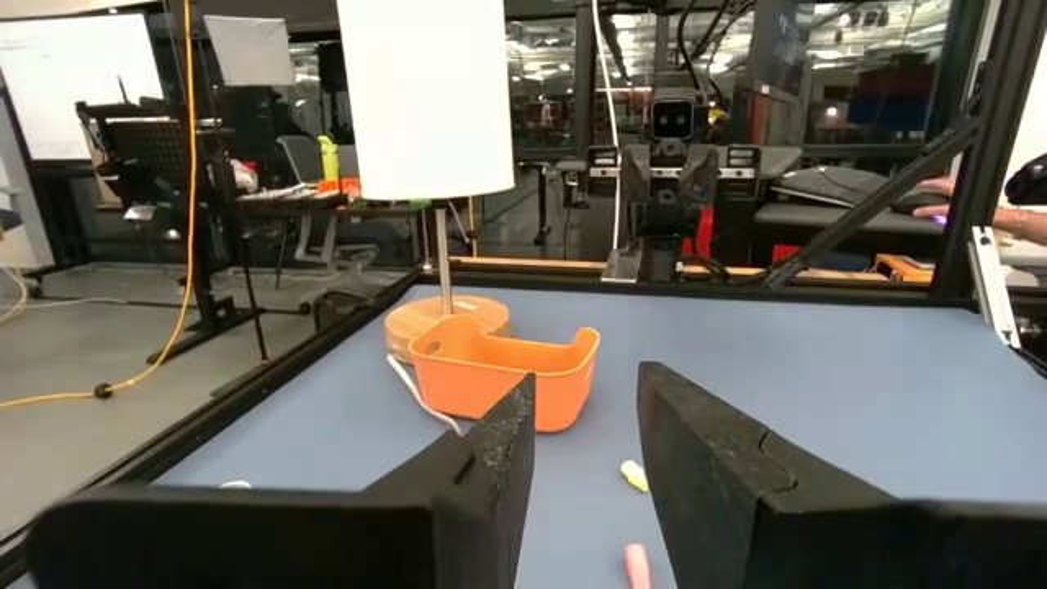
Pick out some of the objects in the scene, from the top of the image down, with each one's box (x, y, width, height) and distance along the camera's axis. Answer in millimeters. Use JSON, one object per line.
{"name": "white table lamp", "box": [337, 0, 178, 360], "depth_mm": 463}
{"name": "yellow bottle", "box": [317, 136, 22, 46], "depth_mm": 2624}
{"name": "gray office chair", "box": [276, 136, 104, 173], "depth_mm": 2790}
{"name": "orange plastic basket", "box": [409, 316, 191, 116], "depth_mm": 427}

